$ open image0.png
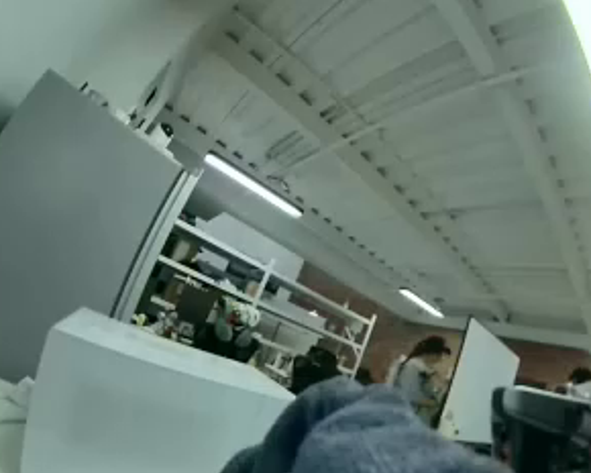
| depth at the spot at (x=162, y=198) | 90cm. |
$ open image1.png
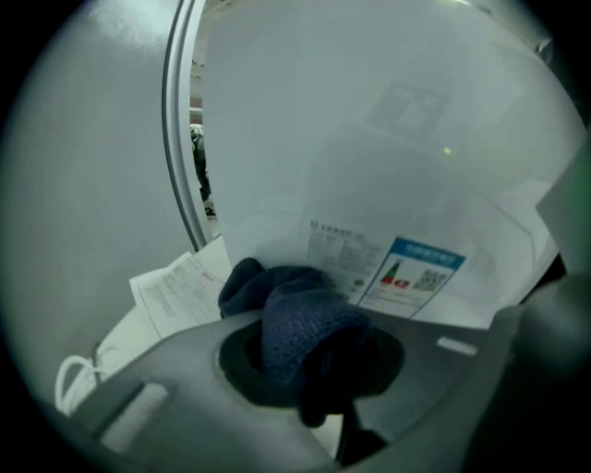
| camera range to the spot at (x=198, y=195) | 25cm. |
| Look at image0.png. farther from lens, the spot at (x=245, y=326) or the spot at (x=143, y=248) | The spot at (x=245, y=326). |
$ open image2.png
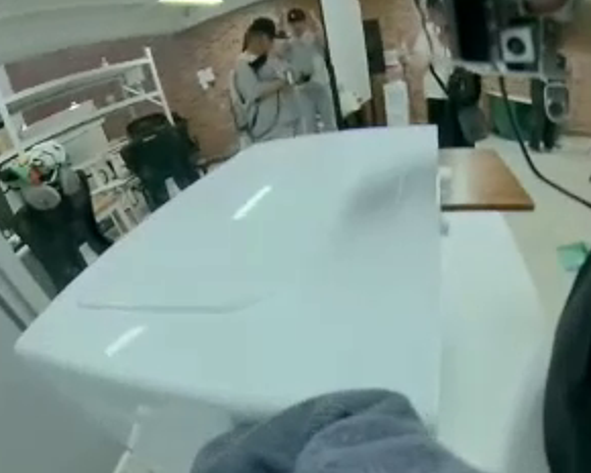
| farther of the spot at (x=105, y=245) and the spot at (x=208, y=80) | The spot at (x=208, y=80). |
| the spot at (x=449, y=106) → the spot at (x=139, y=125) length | 204cm. |
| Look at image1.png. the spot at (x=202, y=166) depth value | 131cm. |
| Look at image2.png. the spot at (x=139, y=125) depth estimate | 212cm. |
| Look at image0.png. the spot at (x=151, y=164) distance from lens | 88cm. |
